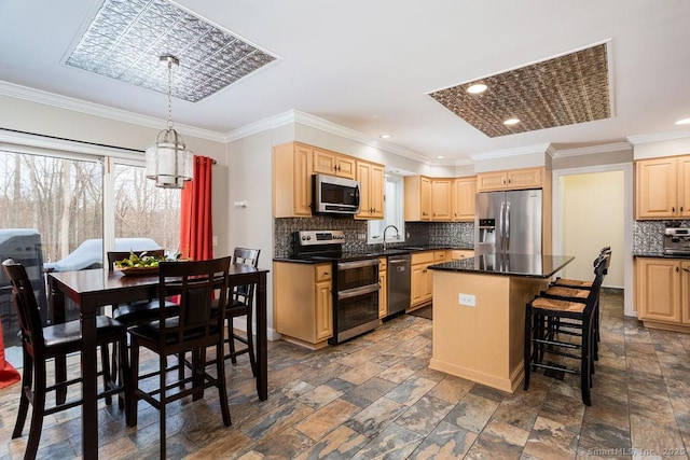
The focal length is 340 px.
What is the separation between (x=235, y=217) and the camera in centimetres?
432

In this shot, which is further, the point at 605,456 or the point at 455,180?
the point at 455,180

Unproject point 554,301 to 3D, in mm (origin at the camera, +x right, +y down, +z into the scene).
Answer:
(1717, 583, 2799)

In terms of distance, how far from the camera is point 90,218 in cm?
348

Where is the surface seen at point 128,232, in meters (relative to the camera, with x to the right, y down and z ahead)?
(-2.36, 0.02, 3.72)

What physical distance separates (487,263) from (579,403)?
1234 mm

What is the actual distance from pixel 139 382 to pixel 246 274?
144cm

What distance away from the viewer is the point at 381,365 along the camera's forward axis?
122 inches

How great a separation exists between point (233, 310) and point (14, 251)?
218cm

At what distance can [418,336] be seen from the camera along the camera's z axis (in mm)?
3920

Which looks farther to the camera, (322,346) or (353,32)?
(322,346)

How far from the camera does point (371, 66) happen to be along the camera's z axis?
8.59 feet

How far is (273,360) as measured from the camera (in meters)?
3.24

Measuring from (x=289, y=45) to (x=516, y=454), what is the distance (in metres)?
2.85

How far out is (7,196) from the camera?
301 cm

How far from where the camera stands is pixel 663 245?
4.62m

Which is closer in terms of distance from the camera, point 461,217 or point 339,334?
point 339,334

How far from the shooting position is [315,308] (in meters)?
3.44

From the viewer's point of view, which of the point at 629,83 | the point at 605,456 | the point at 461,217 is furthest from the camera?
the point at 461,217

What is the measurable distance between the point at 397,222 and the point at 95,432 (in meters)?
4.90

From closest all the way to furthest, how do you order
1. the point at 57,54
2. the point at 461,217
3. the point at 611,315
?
the point at 57,54 → the point at 611,315 → the point at 461,217

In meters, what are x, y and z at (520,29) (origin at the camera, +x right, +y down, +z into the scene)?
(1.10, -1.26, 2.15)

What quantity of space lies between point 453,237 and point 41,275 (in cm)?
587
